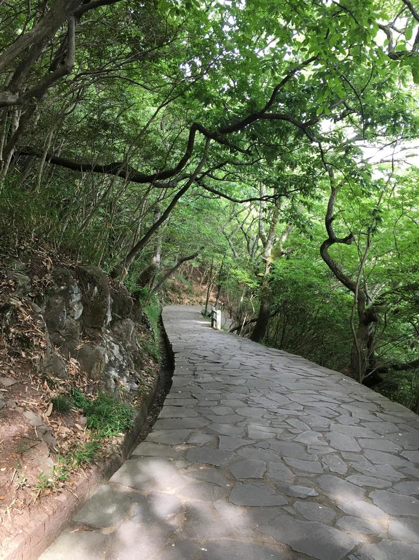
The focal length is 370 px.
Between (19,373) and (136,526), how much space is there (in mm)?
1634

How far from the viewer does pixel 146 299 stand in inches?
460

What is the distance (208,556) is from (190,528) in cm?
26

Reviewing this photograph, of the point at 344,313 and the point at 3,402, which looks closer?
the point at 3,402

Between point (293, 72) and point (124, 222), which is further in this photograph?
point (124, 222)

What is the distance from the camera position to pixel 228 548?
7.56 ft

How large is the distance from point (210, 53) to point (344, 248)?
6.41 m

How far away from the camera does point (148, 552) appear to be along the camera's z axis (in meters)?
2.22

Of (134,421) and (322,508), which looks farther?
(134,421)

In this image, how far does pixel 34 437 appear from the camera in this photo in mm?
2758

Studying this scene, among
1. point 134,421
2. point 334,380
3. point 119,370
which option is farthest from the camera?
point 334,380

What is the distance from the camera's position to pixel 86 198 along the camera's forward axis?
7035 mm

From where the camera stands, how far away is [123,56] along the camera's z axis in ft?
19.6

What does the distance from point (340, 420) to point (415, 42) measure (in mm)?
5174

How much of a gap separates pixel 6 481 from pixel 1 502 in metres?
0.14

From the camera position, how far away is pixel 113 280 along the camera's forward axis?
246 inches

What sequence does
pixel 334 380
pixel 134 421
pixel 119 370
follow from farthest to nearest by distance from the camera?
pixel 334 380 > pixel 119 370 > pixel 134 421

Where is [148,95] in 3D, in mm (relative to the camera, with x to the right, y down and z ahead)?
(-1499, -4541, 9156)

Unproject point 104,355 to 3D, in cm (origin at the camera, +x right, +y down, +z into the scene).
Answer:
(-127, 91, 450)

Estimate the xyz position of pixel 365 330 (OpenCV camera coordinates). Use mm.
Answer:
(3808, 1221, 9062)

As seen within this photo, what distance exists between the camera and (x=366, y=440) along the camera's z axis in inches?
165

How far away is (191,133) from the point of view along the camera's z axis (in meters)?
6.84

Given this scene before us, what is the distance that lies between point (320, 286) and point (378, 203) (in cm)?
391
